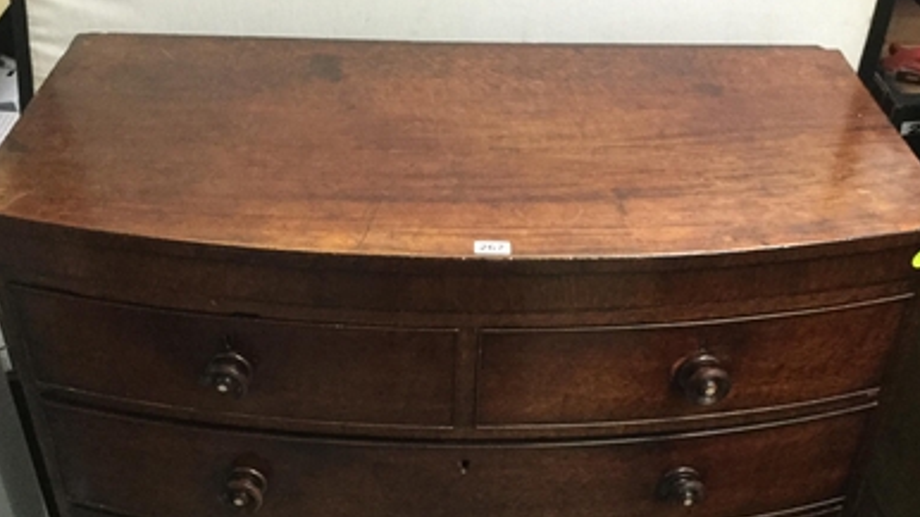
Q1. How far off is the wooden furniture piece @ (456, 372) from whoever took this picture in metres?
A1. Depth: 1.67 m.

